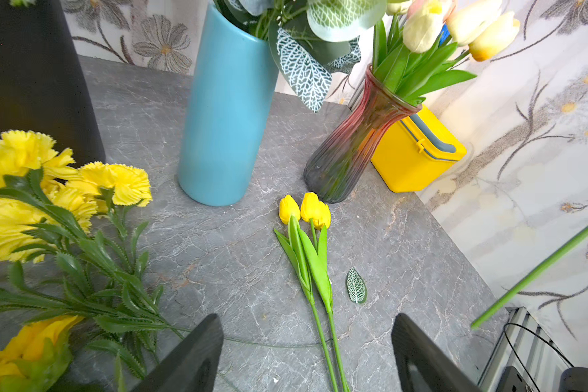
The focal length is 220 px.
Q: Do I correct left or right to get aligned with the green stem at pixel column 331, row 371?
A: Right
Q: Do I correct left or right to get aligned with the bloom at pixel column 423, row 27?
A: Right
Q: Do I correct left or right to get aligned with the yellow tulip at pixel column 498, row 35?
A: Right
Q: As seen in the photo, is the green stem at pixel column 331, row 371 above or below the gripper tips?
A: Below
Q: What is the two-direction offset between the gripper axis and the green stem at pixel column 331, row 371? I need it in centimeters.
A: Right by 3.1 cm, then down by 20.0 cm
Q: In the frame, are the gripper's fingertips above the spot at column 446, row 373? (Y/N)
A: Y
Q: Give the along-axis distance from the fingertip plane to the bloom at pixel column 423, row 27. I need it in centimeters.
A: 19.1 cm
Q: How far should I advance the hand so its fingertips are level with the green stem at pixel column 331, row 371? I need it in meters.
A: 0.086 m
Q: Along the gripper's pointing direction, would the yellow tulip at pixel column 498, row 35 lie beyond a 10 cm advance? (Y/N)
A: Y
